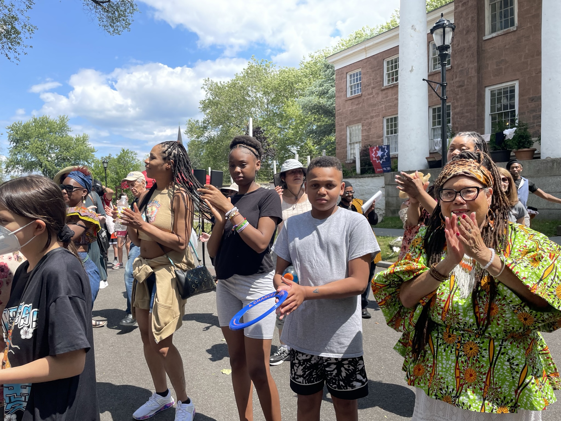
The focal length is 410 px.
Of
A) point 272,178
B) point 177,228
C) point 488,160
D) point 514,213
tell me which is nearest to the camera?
point 488,160

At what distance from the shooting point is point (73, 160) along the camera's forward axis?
67688mm

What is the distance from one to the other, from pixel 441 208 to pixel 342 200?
3850mm

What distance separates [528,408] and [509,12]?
18657 mm

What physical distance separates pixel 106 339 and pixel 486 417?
15.6ft

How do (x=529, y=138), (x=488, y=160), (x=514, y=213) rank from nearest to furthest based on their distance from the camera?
(x=488, y=160) → (x=514, y=213) → (x=529, y=138)

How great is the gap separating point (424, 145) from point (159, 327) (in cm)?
1548

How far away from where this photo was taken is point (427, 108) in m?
16.5

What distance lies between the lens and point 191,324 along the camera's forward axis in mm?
5805

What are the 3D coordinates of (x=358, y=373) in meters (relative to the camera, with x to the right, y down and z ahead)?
(0.43, 0.90, 2.26)

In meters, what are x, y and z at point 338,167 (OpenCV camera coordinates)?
(0.36, -0.26, 2.50)

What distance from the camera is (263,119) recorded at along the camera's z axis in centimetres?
4591

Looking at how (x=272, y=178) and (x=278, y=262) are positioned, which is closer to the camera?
(x=278, y=262)

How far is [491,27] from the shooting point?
55.6 ft

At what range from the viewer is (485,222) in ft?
6.16

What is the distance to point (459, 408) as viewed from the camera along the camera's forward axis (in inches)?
72.1

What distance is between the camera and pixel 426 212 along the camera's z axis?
309 cm

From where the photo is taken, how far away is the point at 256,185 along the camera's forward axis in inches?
125

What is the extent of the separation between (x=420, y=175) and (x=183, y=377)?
2351mm

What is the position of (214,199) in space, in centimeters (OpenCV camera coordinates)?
(-44, -7, 271)

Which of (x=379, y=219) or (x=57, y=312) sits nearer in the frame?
(x=57, y=312)

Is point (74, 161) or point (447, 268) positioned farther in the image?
point (74, 161)

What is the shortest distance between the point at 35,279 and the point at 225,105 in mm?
45636
